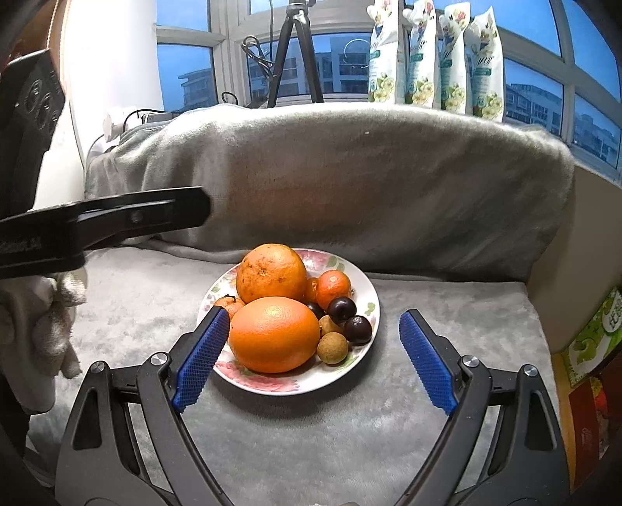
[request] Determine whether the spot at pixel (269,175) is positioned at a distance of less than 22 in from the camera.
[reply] yes
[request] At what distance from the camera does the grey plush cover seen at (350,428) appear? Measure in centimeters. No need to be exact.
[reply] 15
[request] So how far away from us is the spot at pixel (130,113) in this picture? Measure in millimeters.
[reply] 285
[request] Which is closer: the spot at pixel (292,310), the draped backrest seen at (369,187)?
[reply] spot at pixel (292,310)
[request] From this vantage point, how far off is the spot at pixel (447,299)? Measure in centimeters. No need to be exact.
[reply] 24
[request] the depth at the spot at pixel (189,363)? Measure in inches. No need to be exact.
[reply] 3
